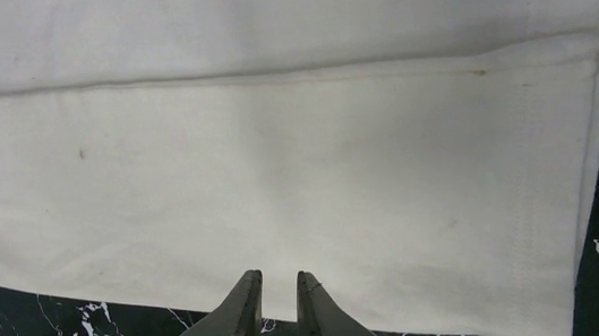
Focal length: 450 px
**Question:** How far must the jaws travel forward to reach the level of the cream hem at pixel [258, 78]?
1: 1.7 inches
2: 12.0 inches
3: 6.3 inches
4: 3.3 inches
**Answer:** 4

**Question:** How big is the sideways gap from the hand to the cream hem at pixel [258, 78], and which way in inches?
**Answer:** 0.3 inches to the left

